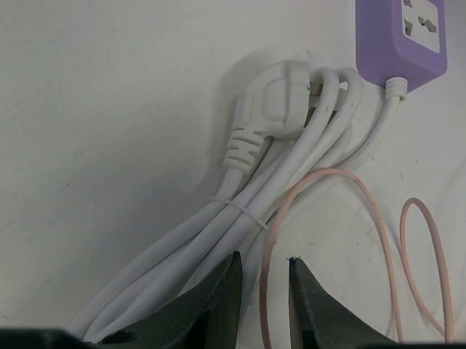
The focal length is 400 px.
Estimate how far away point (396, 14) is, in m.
0.227
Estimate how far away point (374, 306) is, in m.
0.228
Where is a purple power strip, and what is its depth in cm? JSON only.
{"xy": [389, 52], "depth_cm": 22.7}
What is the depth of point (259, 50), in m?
0.207
